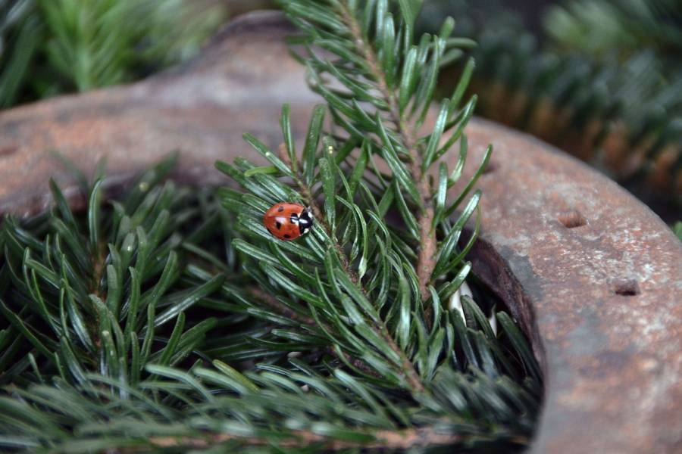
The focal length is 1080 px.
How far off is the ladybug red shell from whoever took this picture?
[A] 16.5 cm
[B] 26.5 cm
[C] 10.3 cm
[A]
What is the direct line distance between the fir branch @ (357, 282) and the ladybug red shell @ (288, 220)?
1.4 cm
